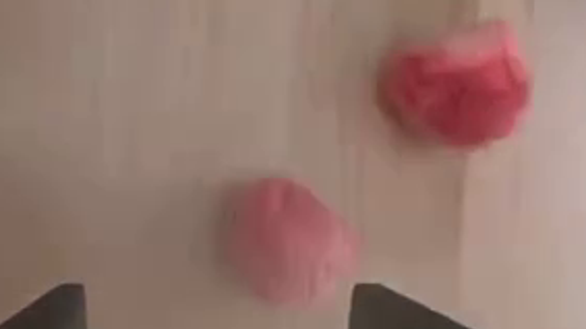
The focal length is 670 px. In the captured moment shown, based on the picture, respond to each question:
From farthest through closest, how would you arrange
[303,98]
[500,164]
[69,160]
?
[500,164] → [303,98] → [69,160]

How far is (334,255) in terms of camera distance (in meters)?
0.137

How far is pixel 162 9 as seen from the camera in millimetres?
144

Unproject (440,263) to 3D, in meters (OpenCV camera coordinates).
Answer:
(0.034, 0.024, 0.172)

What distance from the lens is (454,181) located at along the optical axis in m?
0.175

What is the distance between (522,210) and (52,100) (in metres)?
0.120

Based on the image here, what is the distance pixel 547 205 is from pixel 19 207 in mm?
133

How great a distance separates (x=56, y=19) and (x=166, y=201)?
4.4cm

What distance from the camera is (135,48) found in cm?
14.0

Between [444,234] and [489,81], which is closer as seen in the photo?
[489,81]

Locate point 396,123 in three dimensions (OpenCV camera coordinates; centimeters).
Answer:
(2.3, -1.0, 16.8)

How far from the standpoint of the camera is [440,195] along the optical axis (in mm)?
173

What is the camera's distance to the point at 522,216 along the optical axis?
7.23 inches

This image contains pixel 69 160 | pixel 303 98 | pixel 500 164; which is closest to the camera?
pixel 69 160

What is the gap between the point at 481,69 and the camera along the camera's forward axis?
151 millimetres

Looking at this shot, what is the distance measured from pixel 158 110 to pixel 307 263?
4.5 centimetres

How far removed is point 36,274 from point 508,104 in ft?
0.347

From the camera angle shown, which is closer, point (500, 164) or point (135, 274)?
point (135, 274)

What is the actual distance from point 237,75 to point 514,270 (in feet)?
0.287

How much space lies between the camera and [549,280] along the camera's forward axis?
186 mm

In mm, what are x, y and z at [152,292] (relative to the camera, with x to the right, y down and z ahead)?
(-30, 27, 139)

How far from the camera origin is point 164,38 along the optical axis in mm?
143

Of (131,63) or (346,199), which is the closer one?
(131,63)
